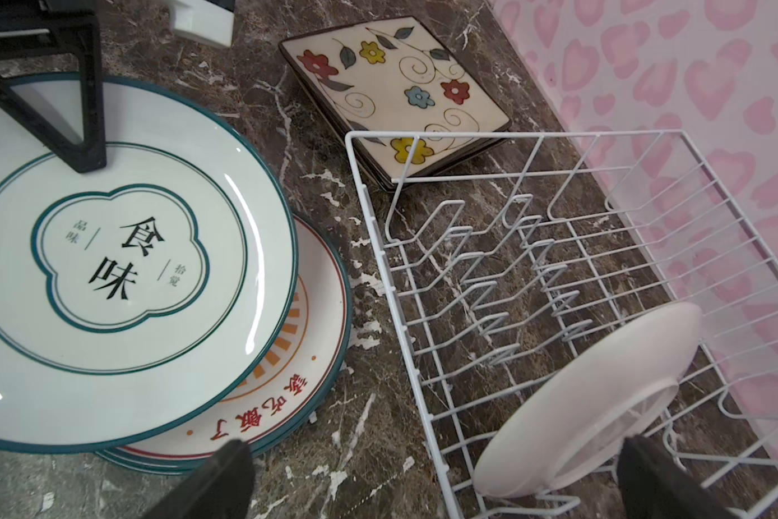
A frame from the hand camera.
<question>Which way along the image's horizontal axis does the round white plate located at 611,390 need to go to meet the top round plate located at 96,299? Reply with left or right.</question>
<answer>left</answer>
<question>If the robot picked up the flowered square plate located at 383,77, would it need to carry it left or right to reach the top round plate located at 96,299?</question>
<answer>left</answer>
<question>In the photo, compared with the top round plate located at 96,299, is the flowered square plate located at 383,77 down or up?</question>
<answer>up</answer>
<question>As seen in the frame, should the round white plate located at 611,390 be carried up or down to reach the flowered square plate located at 383,77?</question>
<answer>up</answer>
<question>When the flowered square plate located at 383,77 is moved over to the top round plate located at 96,299, does it end up farther from the camera or closer to it?</question>
<answer>closer</answer>
<question>Depth from the camera, the round white plate located at 611,390 as reference: is the flowered square plate located at 383,77 closer or farther?</question>
<answer>farther</answer>
